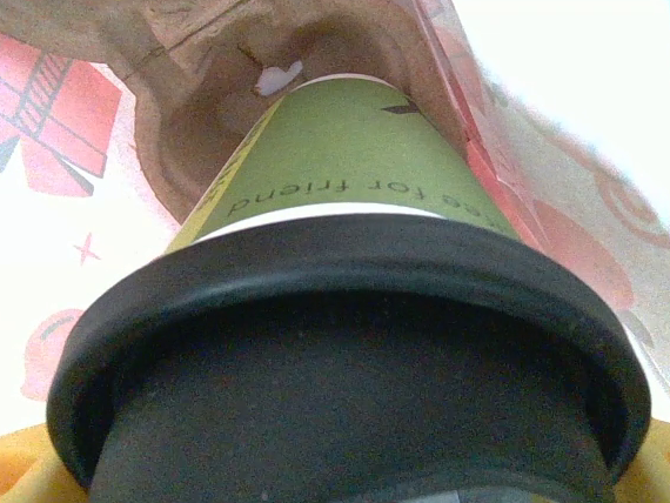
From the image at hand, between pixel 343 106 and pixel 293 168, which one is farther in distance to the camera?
pixel 343 106

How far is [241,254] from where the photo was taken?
0.199 ft

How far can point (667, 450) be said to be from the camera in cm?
6.9

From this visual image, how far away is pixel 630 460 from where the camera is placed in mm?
67

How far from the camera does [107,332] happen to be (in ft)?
0.20

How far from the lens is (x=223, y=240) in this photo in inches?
2.52

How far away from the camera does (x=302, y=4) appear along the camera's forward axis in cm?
15.3

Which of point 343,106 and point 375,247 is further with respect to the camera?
point 343,106

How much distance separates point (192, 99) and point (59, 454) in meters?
0.13

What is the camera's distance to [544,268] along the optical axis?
0.06 m

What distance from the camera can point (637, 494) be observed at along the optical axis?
6.4 centimetres

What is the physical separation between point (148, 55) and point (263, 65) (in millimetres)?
39

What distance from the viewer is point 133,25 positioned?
15.6 cm

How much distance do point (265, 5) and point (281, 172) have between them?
9.5 centimetres

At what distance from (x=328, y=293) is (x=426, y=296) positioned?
0.01m

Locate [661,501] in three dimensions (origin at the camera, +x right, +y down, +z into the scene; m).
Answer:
(0.043, 0.033, 0.060)

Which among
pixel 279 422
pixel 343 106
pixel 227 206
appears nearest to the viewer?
pixel 279 422

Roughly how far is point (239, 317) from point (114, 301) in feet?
0.06

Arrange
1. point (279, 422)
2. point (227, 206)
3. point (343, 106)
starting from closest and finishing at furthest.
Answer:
point (279, 422)
point (227, 206)
point (343, 106)

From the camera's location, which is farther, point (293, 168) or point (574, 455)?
point (293, 168)

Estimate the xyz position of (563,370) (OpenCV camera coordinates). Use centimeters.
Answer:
(3.4, 1.8, 6.8)

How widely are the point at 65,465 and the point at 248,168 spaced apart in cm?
6.0

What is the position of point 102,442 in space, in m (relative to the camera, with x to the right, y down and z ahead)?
(-0.037, 0.031, 0.074)
